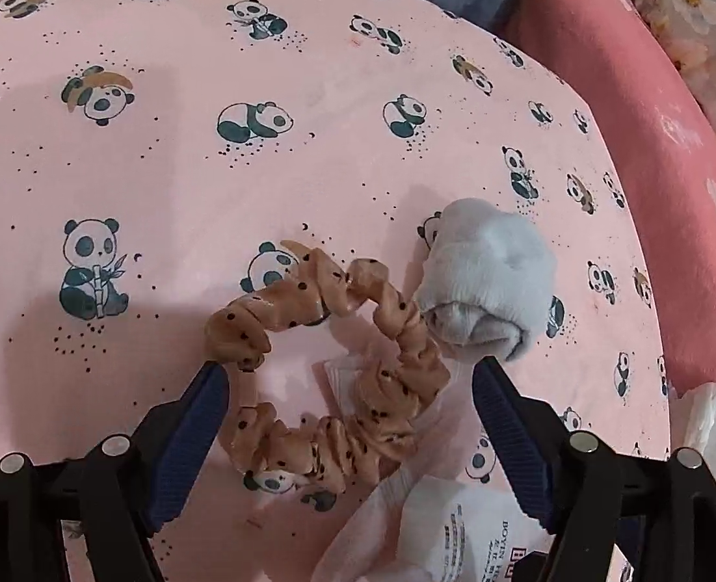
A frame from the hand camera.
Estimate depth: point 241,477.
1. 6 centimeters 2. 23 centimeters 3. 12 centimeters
3
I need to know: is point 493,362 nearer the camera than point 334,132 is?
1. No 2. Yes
2
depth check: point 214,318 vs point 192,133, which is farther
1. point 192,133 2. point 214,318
1
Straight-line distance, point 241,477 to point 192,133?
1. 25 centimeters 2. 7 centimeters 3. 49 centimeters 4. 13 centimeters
4
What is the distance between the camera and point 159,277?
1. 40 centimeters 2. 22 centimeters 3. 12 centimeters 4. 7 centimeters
3
